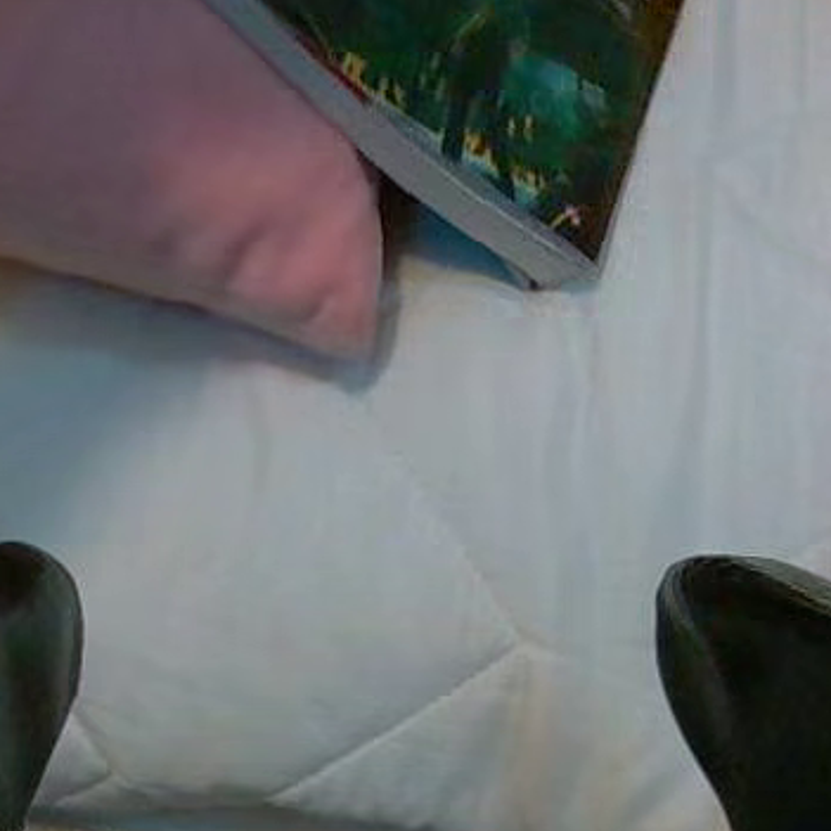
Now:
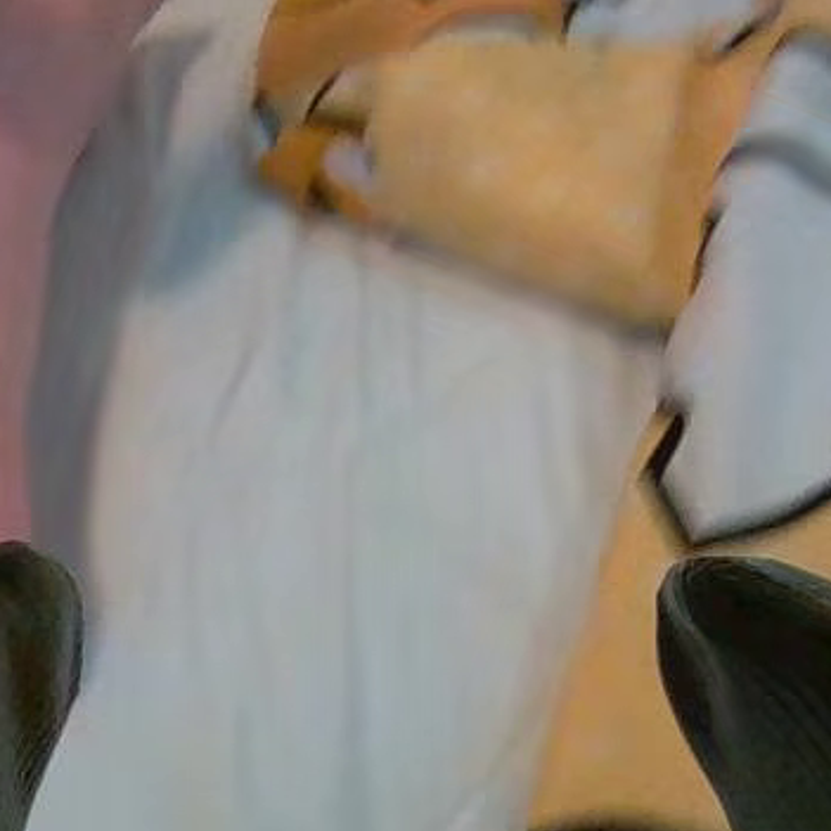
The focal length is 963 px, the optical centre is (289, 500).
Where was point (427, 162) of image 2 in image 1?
out of view
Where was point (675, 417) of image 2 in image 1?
out of view
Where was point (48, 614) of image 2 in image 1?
on the gripper
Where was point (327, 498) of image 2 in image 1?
[684, 182]
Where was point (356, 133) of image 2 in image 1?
out of view
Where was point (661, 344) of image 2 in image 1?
out of view
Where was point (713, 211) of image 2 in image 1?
out of view
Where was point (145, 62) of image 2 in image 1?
out of view
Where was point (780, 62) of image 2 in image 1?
out of view
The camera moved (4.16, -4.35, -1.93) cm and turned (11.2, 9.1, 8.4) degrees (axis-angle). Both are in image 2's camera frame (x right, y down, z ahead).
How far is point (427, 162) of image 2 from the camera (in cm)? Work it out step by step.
Same point in image 1: out of view, so can't triangulate
Estimated depth ≈ 35.2 cm
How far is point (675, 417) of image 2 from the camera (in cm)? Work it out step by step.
Same point in image 1: out of view, so can't triangulate
Estimated depth ≈ 25.6 cm
